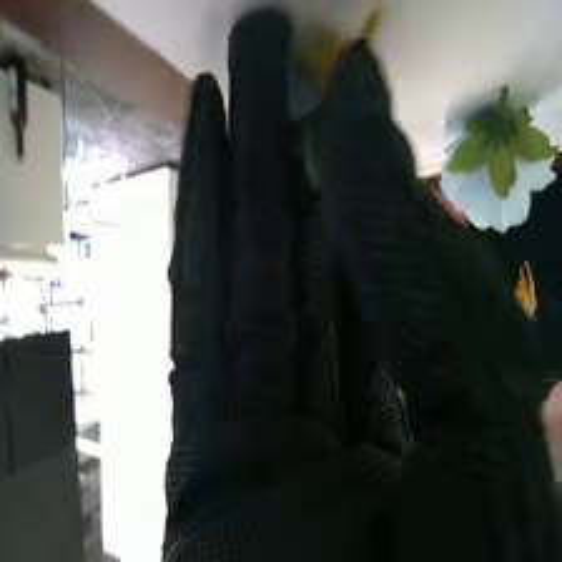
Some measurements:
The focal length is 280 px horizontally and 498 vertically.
### How far does the camera sit from point [6, 382] (cm)? Number only.
53.5

### is point [548, 254] further away than 20 centimeters from cam
Yes.

### What's the range from the camera to point [48, 405] (cm)? Number only.
58.8

### how far away is point [28, 513] from the camera in this shot
(in cm) Number only.
55.6

